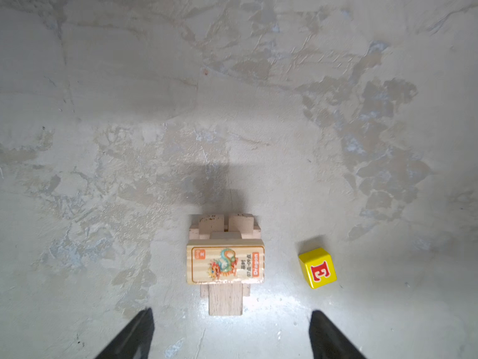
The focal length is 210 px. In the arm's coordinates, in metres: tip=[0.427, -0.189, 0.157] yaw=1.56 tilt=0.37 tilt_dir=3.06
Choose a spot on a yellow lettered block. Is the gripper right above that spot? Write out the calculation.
Yellow lettered block: at (315, 260)
Going straight down, the gripper lands at: (227, 243)
Error right in the image: about 0.093 m
Error up in the image: about -0.038 m
Image right, in the arm's axes = (cos(yaw), sin(yaw)) = (cos(1.56), sin(1.56)) = (0.011, 1.000)
Image up, in the arm's axes = (-sin(yaw), cos(yaw)) = (-1.000, 0.011)
Move = error right * image right + error up * image up = 0.093 * (0.011, 1.000) + (-0.038) * (-1.000, 0.011) = (0.039, 0.093) m
Target = tip + move = (0.427, -0.189) + (0.039, 0.093) = (0.466, -0.096) m
Length of the move = sqrt(0.039^2 + 0.093^2) = 0.101 m
Lined up (within 0.02 m)? 0.101 >= 0.02, so no
